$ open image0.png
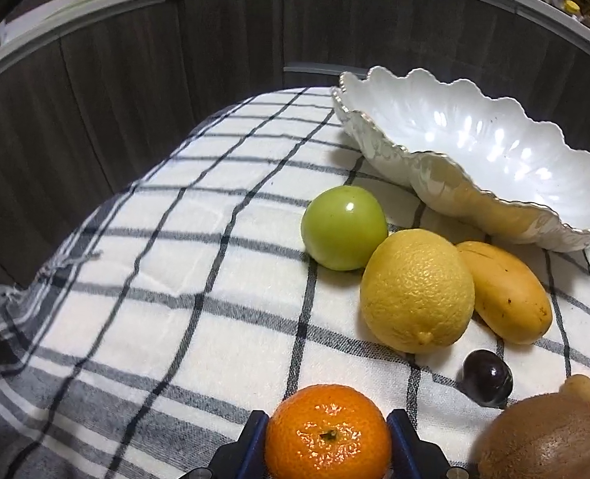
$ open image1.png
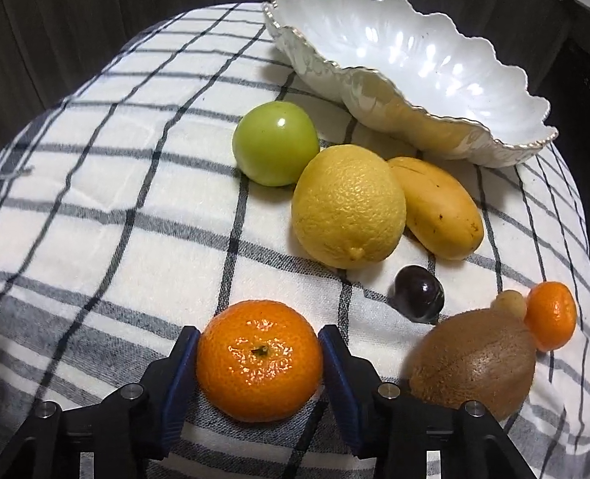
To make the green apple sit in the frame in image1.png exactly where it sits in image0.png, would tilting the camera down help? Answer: No
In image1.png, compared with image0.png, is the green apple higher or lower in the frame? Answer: Higher
